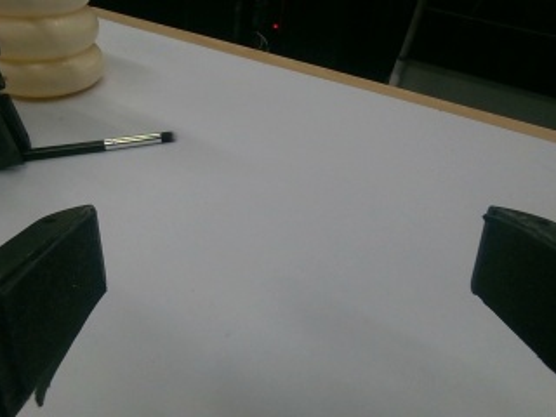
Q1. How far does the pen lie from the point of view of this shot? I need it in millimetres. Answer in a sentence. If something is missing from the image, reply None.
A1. From the lens, the pen is about 258 mm away.

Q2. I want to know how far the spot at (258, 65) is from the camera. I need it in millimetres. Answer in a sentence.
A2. The estimated depth of the spot at (258, 65) from the camera is 436 mm.

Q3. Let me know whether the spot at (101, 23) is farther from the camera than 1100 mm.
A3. no

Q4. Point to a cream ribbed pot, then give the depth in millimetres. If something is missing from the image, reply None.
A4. (47, 42), 284 mm

